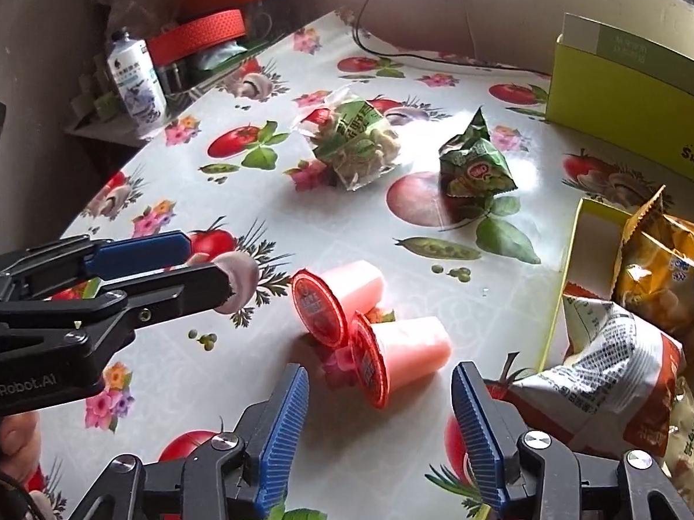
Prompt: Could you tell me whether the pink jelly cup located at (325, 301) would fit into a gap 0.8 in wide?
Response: No.

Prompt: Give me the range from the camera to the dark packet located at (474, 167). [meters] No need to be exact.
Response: Around 0.24 m.

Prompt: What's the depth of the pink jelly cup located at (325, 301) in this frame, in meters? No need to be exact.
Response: Around 0.18 m.

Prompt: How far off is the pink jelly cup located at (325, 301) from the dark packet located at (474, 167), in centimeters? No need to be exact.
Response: Around 15 cm.

